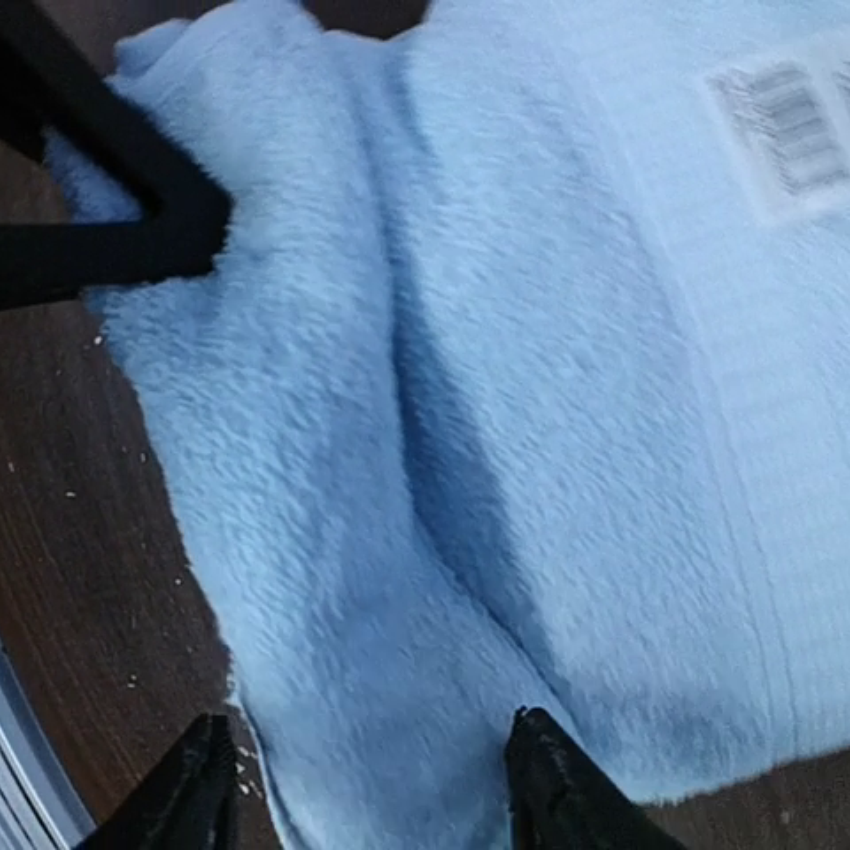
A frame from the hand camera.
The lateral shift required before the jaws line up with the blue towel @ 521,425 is 2.8 centimeters to the right.
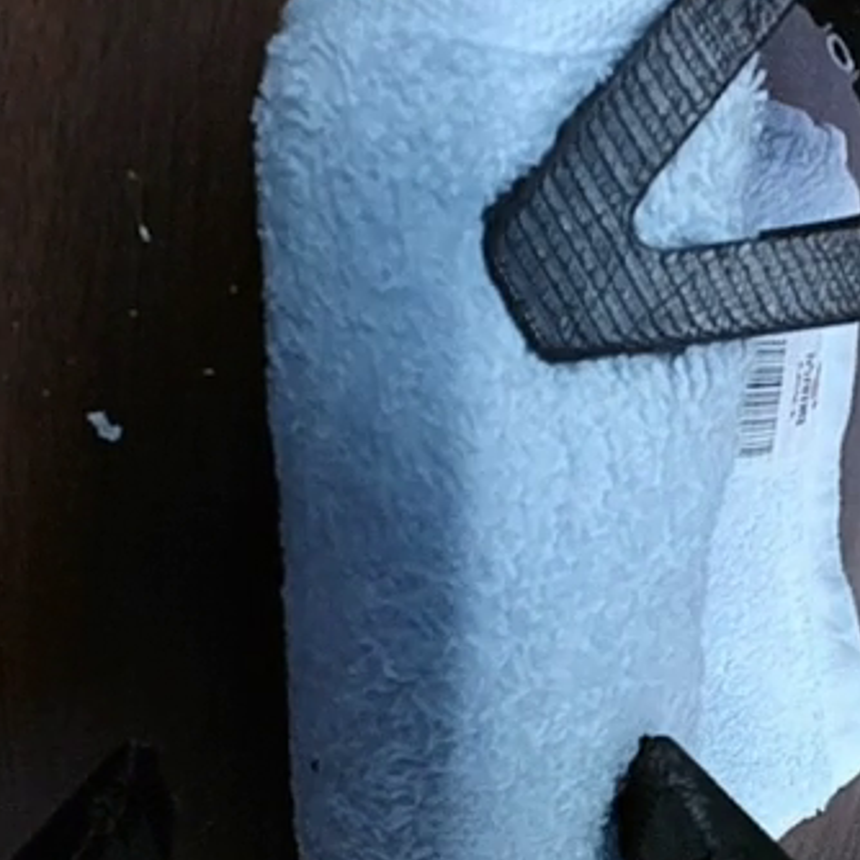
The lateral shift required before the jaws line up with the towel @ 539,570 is 1.4 centimeters to the right.
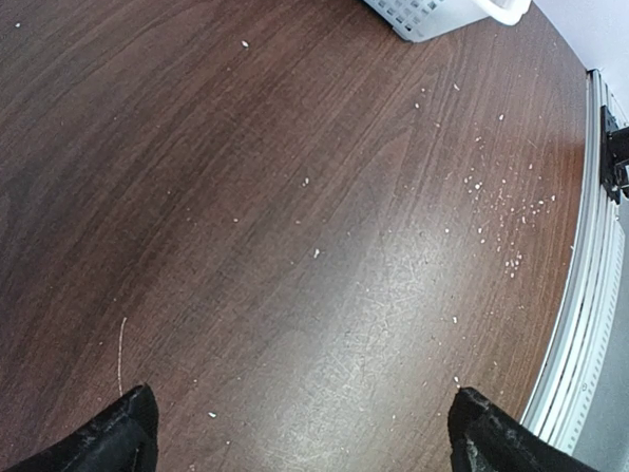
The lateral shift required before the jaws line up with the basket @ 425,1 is 9.6 centimeters to the right.
